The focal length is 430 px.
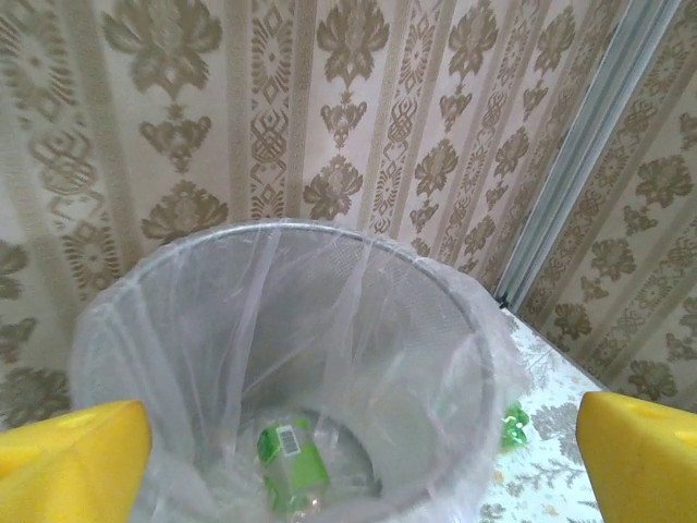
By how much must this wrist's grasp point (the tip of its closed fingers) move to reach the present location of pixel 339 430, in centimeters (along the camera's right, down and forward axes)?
(-1.8, 17.2, 42.4)

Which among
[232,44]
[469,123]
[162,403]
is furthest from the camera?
[469,123]

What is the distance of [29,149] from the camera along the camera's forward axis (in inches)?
9.78

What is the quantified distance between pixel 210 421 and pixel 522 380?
0.31 m

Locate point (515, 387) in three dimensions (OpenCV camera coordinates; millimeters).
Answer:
(110, 84, 284)

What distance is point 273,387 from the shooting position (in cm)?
49.1

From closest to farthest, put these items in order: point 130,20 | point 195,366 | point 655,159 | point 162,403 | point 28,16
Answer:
point 28,16, point 130,20, point 162,403, point 195,366, point 655,159

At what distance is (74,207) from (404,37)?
0.29 meters

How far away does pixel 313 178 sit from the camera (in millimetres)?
388

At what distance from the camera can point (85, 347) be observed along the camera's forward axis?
0.806 feet

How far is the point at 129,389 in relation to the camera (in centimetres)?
25.6

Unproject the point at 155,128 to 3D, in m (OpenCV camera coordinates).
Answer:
(-0.132, -0.090, 0.282)

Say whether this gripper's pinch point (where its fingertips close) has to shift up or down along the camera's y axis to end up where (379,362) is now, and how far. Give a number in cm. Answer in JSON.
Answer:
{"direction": "down", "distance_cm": 6.4}

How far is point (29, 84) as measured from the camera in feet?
0.76

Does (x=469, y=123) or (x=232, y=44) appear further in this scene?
(x=469, y=123)

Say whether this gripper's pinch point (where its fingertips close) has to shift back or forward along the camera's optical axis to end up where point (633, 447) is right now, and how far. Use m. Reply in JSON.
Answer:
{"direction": "back", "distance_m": 0.019}

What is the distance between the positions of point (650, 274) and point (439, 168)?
0.37 m

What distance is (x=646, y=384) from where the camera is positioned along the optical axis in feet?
2.15

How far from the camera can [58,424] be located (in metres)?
0.08

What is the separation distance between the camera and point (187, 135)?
298mm

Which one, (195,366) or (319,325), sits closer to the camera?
(195,366)

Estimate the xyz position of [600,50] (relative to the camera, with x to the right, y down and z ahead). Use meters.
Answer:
(0.319, -0.271, 0.538)

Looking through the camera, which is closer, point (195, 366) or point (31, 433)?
point (31, 433)

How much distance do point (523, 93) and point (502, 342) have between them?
34.4 cm

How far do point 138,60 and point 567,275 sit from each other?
692 mm

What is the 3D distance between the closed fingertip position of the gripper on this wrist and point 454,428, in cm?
17.4

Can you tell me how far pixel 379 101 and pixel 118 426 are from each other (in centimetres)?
35.3
